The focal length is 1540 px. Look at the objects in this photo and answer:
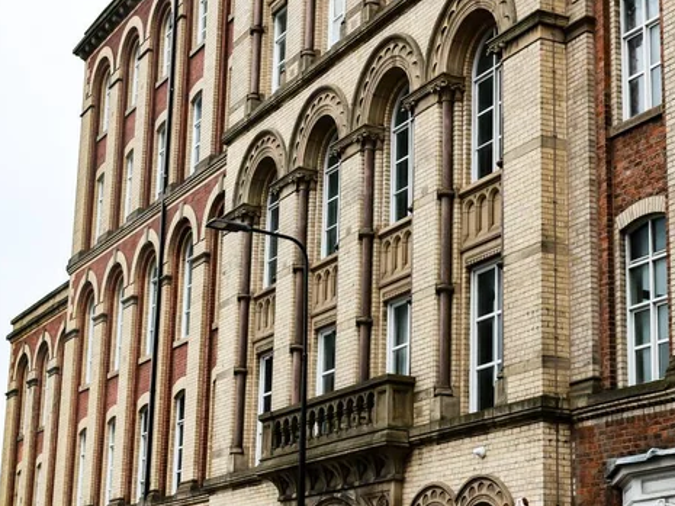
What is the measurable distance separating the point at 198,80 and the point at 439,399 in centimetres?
1811

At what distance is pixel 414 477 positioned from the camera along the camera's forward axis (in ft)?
81.3

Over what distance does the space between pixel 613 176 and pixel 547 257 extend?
1.53m

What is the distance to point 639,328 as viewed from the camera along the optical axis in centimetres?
2138

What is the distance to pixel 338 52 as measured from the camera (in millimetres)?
29656

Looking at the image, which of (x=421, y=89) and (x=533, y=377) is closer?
(x=533, y=377)

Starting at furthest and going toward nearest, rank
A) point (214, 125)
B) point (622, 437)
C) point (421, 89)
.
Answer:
1. point (214, 125)
2. point (421, 89)
3. point (622, 437)

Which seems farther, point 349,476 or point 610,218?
point 349,476

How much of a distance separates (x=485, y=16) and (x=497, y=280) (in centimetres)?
446

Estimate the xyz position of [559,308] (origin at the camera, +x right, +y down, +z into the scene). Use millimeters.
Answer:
(3223, 800, 22444)

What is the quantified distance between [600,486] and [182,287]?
1979 centimetres

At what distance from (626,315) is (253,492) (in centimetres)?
1128

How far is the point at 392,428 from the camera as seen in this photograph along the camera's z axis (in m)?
24.9

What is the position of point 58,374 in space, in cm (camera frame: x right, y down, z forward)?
(-868, 380, 4793)

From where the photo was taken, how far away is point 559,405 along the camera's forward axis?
21888 millimetres

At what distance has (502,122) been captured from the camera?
79.7 feet

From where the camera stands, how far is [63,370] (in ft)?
156

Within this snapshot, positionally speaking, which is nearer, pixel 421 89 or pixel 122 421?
pixel 421 89

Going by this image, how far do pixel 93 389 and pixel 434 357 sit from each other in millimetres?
20308

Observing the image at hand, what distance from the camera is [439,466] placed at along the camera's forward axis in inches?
950

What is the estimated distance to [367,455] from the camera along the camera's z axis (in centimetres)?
2564

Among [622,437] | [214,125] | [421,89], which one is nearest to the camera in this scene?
[622,437]

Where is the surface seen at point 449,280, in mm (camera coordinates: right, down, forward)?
(1807, 446, 24985)
